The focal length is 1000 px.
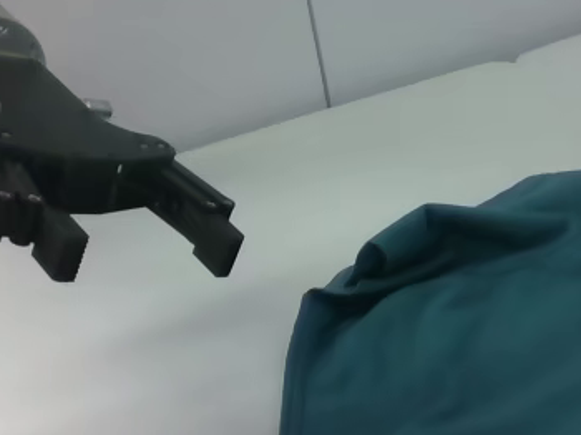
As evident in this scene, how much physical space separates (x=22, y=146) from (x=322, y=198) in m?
0.357

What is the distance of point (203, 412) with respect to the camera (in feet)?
1.782

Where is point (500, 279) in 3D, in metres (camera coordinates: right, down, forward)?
(0.122, 0.036, 0.581)

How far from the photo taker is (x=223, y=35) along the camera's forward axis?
89.8cm

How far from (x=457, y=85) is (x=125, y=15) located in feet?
0.980

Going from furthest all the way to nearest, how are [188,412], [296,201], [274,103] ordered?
[274,103], [296,201], [188,412]

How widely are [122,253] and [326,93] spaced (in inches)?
11.64

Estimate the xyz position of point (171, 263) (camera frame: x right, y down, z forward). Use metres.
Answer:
(-0.083, 0.032, 0.708)

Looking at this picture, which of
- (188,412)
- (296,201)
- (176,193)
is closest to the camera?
(176,193)

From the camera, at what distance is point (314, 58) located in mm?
929

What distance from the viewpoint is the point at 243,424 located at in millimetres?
527

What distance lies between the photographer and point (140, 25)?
2.876 feet

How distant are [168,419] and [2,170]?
0.633ft

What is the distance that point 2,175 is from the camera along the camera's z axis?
0.405 meters

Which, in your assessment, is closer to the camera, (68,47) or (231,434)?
(231,434)

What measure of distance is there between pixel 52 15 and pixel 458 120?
0.351 meters

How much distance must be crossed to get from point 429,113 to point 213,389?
382mm

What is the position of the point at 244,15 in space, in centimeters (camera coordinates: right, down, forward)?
(-4.0, -17.9, 89.5)

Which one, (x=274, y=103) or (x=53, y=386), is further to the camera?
(x=274, y=103)

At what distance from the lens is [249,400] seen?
0.544 metres

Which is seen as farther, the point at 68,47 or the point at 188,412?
the point at 68,47

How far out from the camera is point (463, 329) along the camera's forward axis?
544 mm

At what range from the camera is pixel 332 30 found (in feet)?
3.020
